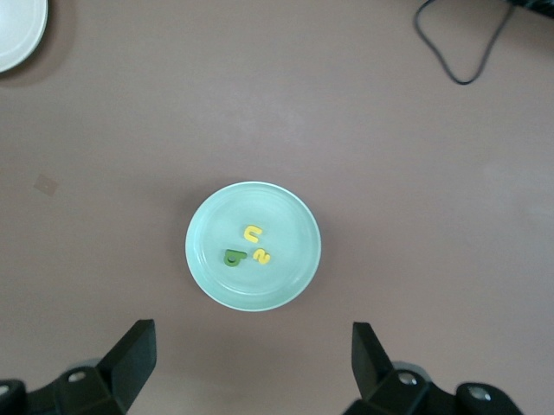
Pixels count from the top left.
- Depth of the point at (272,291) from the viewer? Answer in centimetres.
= 52.2
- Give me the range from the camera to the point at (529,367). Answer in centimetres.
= 57.6
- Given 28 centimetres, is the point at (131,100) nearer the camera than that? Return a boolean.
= False
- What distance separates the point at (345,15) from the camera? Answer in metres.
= 0.471
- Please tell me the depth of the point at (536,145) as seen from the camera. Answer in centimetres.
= 51.5
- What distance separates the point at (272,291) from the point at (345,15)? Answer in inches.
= 16.5
